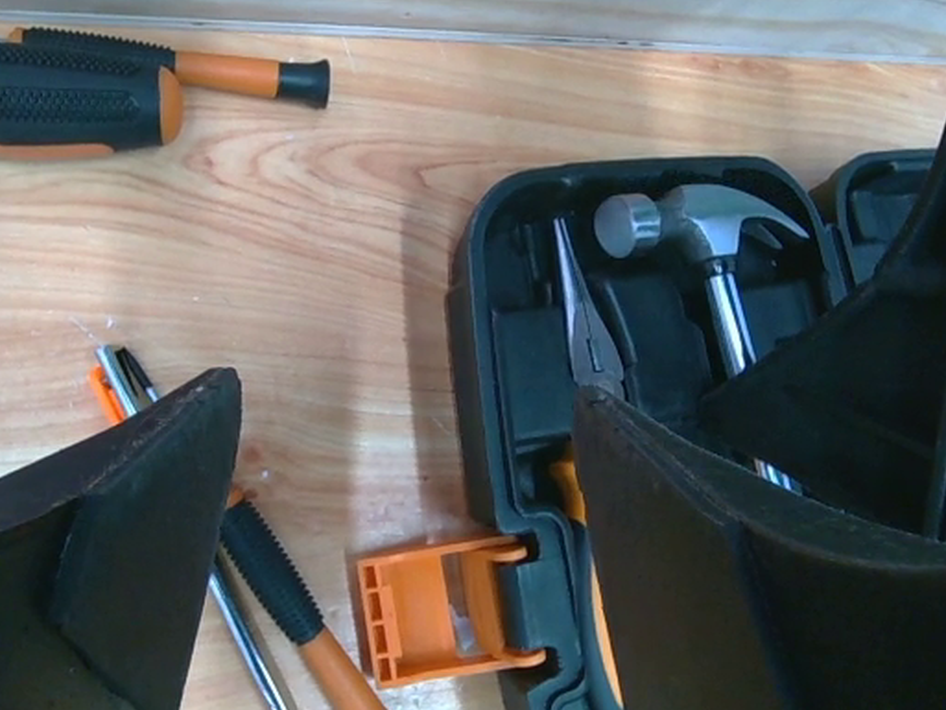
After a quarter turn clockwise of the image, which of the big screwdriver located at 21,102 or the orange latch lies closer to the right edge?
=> the big screwdriver
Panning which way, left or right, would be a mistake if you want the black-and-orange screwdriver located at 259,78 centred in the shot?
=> right
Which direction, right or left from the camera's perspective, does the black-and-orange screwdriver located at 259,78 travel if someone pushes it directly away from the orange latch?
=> left
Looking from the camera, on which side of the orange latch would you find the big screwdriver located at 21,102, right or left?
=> left
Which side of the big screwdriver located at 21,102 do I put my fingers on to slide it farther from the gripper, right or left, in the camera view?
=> right
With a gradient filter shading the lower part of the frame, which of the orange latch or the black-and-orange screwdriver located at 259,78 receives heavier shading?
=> the orange latch
